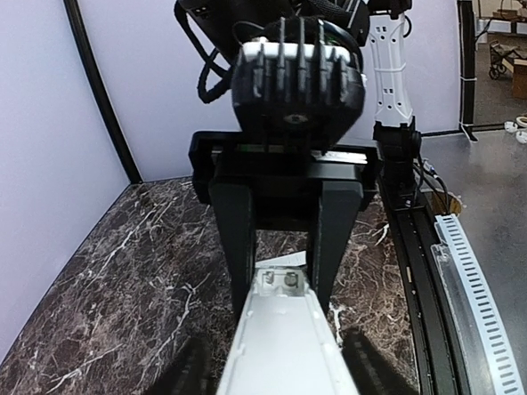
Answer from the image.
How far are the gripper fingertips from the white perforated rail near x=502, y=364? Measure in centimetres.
Something like 35.1 cm.
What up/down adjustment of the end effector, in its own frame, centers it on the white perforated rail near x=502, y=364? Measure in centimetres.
It's 20.8 cm down in the gripper's frame.
